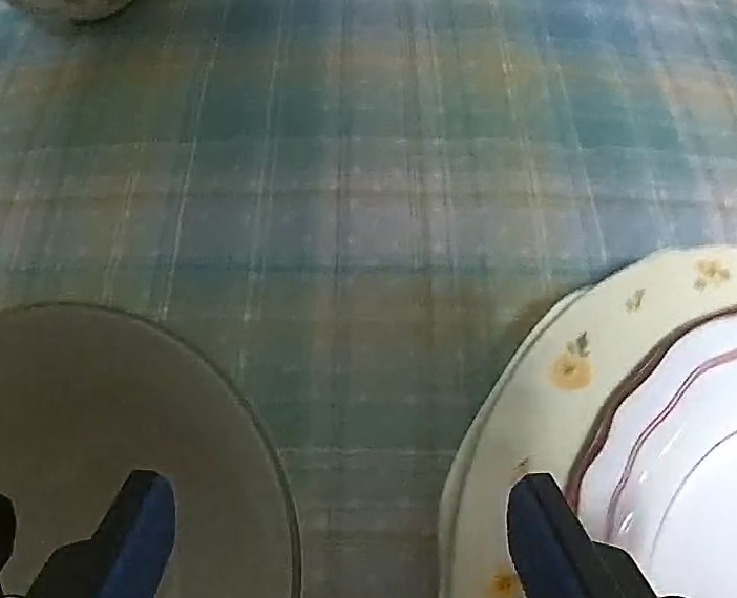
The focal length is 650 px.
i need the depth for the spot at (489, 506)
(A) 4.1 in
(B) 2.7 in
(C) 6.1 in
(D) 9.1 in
C
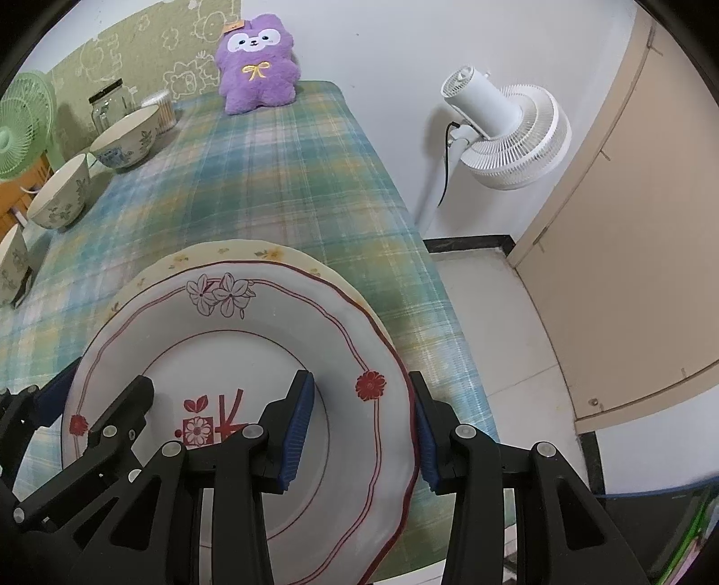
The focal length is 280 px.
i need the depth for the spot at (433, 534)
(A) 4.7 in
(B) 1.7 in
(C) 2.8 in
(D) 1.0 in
A
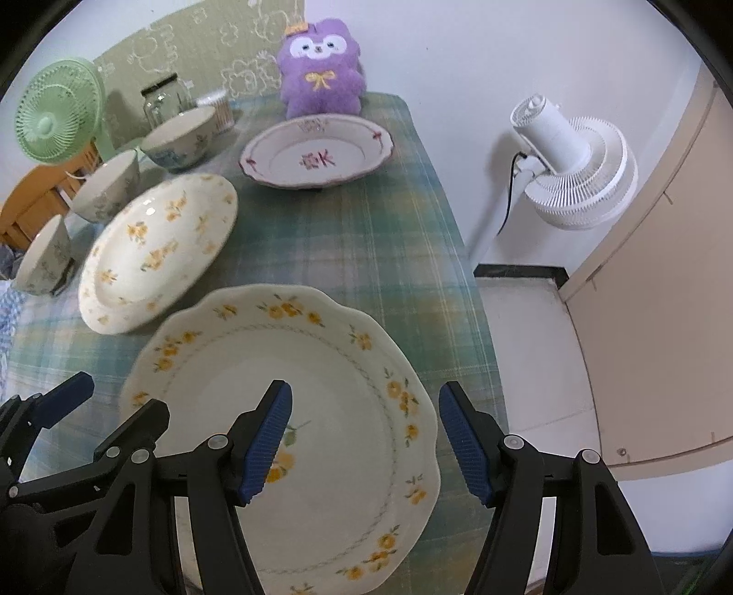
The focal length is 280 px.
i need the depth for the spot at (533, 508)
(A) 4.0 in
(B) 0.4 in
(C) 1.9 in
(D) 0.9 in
C
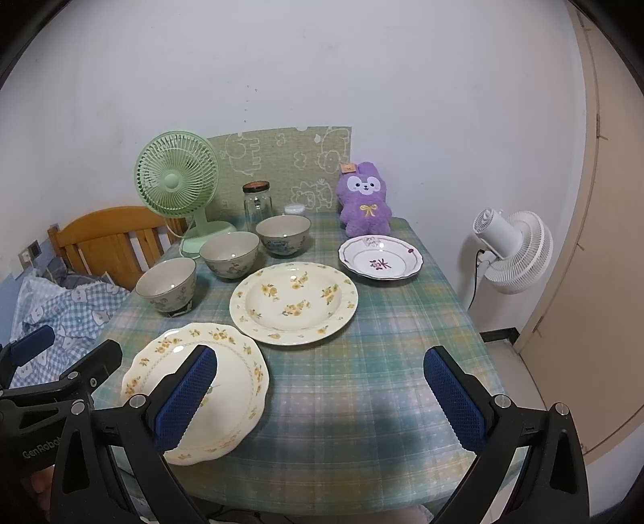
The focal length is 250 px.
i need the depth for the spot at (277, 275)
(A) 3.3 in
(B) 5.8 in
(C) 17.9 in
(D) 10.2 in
C
